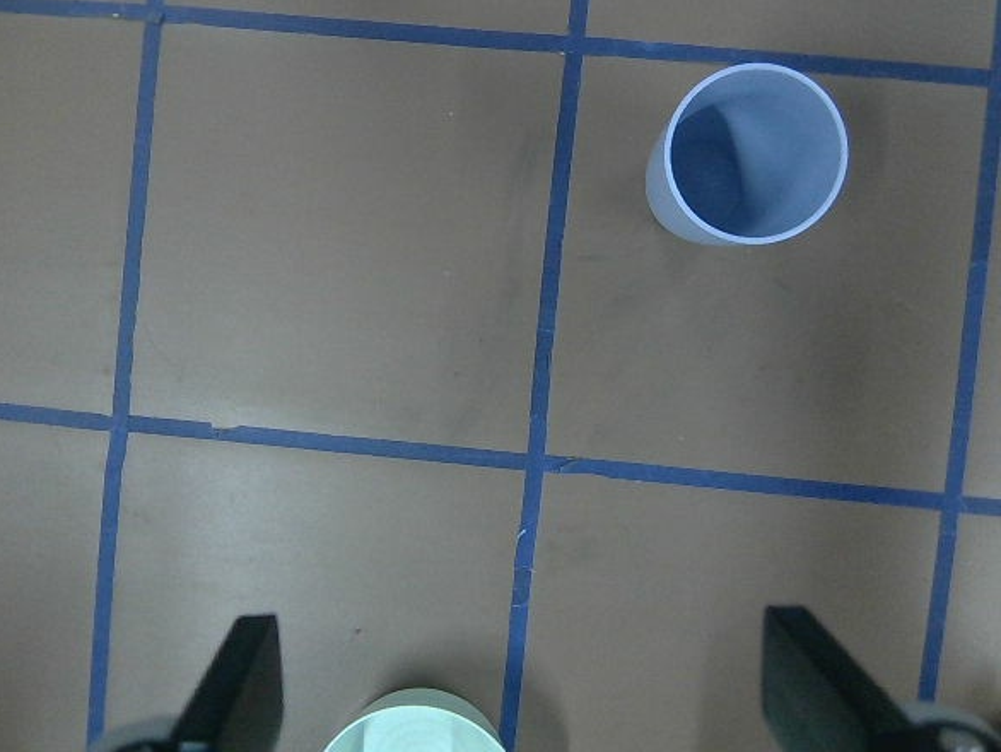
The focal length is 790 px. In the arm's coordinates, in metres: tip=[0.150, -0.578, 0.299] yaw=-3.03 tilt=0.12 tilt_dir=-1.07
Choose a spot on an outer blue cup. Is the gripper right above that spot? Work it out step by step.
Outer blue cup: pixel (749, 163)
Going straight down, the gripper lands at: (506, 453)
Error right in the image: about 0.135 m
Error up in the image: about 0.159 m
Image right, in the arm's axes = (cos(yaw), sin(yaw)) = (cos(-3.03), sin(-3.03)) = (-0.994, -0.111)
Image up, in the arm's axes = (-sin(yaw), cos(yaw)) = (0.111, -0.994)
Move = error right * image right + error up * image up = 0.135 * (-0.994, -0.111) + 0.159 * (0.111, -0.994) = (-0.117, -0.173) m
Target = tip + move = (0.150, -0.578) + (-0.117, -0.173) = (0.033, -0.751) m
Distance to move = sqrt((-0.117)^2 + (-0.173)^2) = 0.209 m
Lined up (within 0.02 m)? 0.209 >= 0.02, so no
